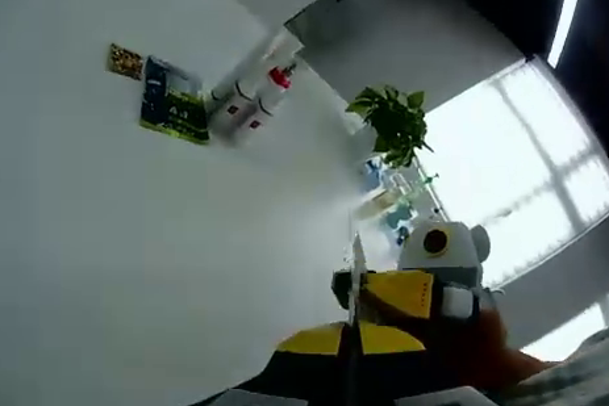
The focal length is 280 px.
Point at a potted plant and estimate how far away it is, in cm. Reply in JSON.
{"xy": [391, 112], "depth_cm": 110.9}
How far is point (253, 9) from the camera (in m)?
2.218
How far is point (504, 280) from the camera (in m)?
2.095
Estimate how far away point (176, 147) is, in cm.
30.5
